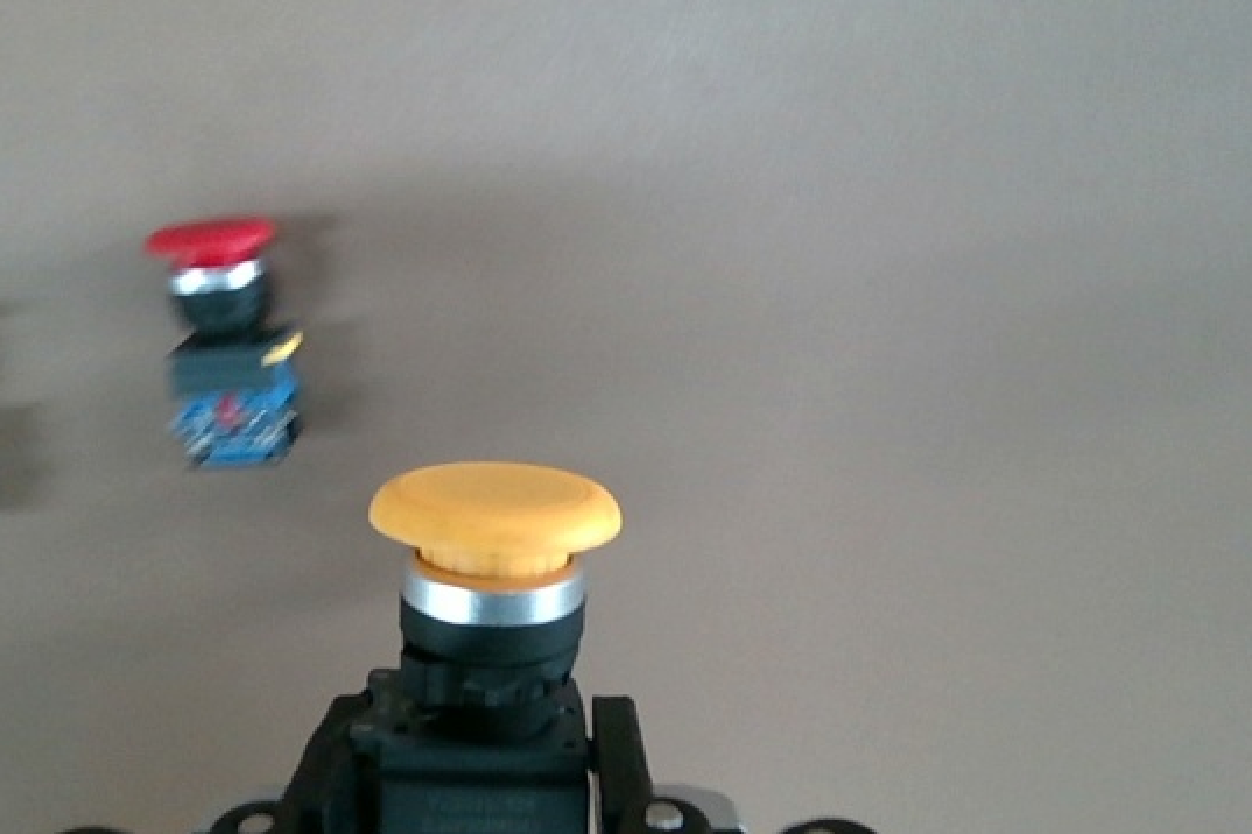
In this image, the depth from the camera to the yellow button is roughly 5.8 inches.
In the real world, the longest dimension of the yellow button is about 1.7 inches.
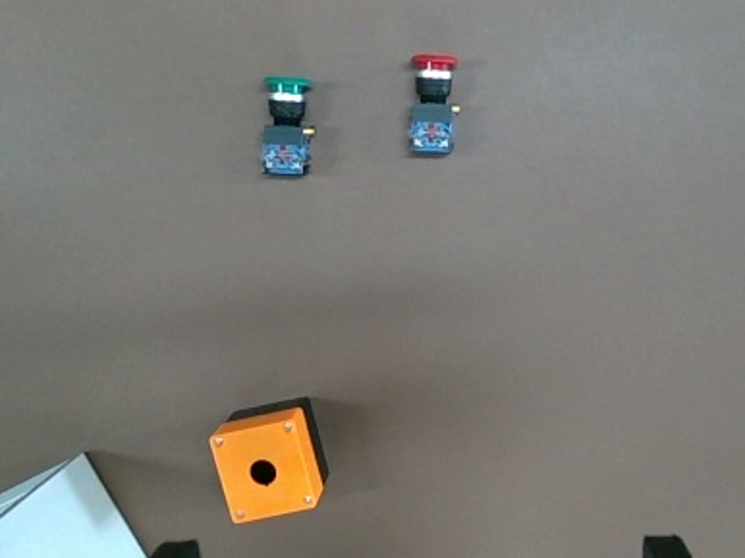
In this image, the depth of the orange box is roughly 24.1 inches.
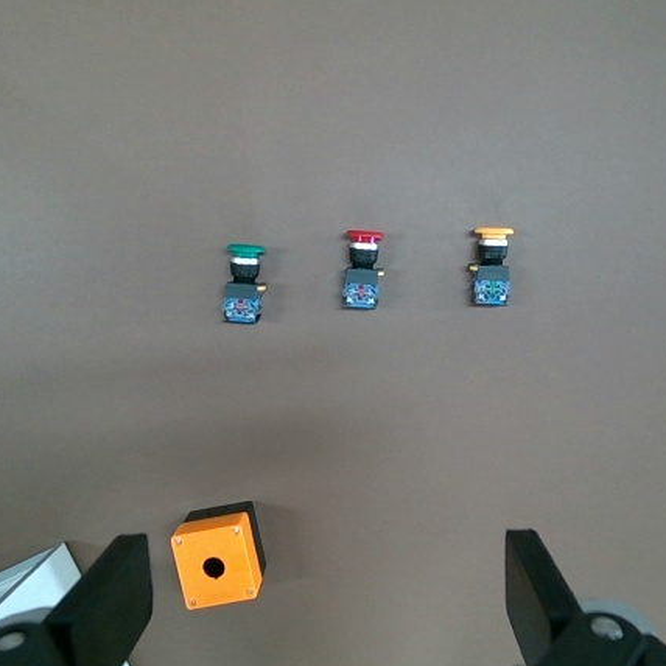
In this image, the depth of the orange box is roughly 23.5 inches.
